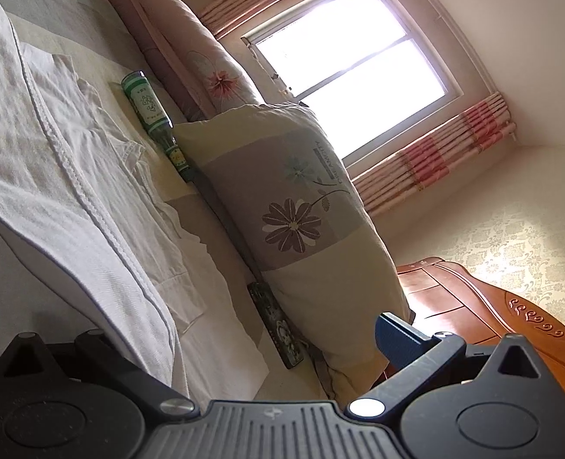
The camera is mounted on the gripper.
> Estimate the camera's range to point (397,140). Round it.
2.5 meters
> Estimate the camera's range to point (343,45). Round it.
2.5 meters
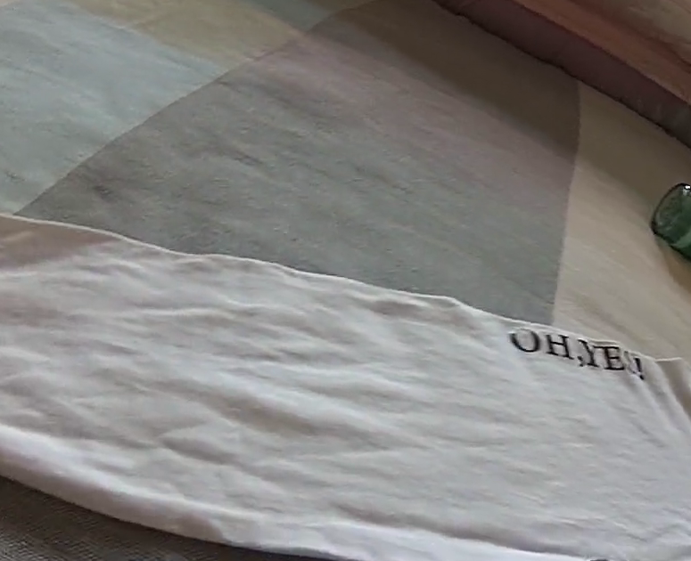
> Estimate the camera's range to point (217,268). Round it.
0.3 meters
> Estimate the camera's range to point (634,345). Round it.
0.4 meters
